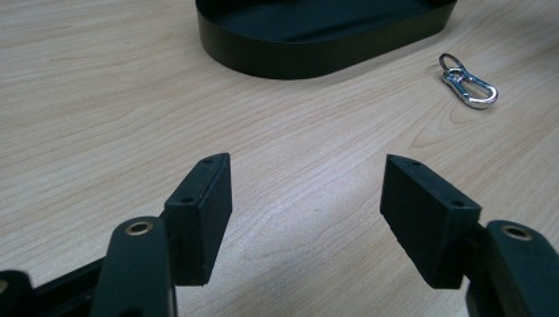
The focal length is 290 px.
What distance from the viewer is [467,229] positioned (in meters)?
0.067

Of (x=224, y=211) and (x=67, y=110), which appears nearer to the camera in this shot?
(x=224, y=211)

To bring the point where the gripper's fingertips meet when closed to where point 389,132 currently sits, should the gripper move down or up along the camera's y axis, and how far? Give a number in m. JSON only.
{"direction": "up", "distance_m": 0.024}

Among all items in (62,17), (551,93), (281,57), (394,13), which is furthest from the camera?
(394,13)

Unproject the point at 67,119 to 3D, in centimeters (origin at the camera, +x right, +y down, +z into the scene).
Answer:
(-13.6, -2.5, 18.3)

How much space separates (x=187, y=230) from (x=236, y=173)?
92 mm

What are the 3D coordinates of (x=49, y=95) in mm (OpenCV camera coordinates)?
(-160, -43, 197)

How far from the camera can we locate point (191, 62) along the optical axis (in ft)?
0.773

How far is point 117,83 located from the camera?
0.691 feet

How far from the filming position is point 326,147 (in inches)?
7.11

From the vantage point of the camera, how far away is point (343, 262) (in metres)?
0.132

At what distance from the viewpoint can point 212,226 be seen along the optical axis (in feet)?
0.267

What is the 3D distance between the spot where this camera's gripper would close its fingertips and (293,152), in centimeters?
6.5

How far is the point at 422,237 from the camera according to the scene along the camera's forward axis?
7.6 cm

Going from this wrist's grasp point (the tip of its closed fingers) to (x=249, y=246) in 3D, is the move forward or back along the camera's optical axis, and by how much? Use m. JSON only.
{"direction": "forward", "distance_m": 0.022}

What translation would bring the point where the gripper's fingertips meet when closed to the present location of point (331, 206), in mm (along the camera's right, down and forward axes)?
(18, 19, 39)

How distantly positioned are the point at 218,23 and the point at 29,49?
0.522 ft

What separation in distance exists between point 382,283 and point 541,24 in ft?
1.293

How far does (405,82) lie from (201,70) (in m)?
0.168

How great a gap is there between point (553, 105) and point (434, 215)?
0.795 ft

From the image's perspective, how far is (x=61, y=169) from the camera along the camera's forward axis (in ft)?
0.516

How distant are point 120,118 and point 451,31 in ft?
1.106

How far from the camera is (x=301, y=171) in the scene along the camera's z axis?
0.548ft

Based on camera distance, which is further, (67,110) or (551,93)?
(551,93)

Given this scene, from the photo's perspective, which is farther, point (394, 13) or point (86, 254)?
point (394, 13)

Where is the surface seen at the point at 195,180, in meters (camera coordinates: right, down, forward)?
(-0.024, 0.006, 0.082)

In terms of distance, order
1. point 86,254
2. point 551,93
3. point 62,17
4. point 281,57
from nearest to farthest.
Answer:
point 86,254
point 281,57
point 551,93
point 62,17
